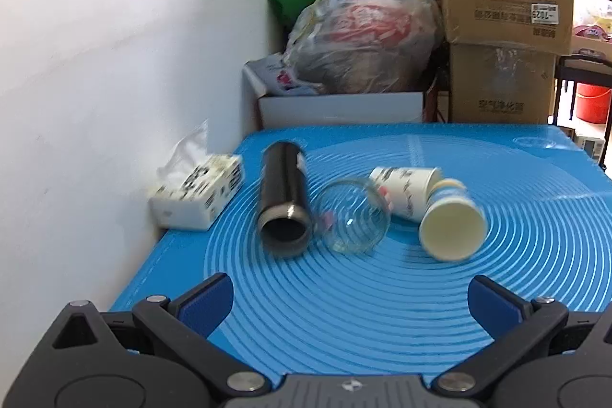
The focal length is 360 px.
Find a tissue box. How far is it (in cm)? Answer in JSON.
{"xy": [196, 191], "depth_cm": 43.6}
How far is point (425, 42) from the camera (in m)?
0.78
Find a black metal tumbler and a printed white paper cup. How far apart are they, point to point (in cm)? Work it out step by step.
Black metal tumbler: pixel (283, 202), depth ≈ 38.5 cm
Printed white paper cup: pixel (405, 188), depth ≈ 41.1 cm
Gap in the image plane ≈ 13.6 cm
Depth gap = 41.1 - 38.5 = 2.6 cm
Total distance = sqrt(gap in the image plane^2 + depth gap^2) = sqrt(13.6^2 + 2.6^2) = 13.8 cm
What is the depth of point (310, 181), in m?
0.55
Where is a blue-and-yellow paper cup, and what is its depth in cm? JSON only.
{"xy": [451, 222], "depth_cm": 35.7}
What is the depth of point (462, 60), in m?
0.73
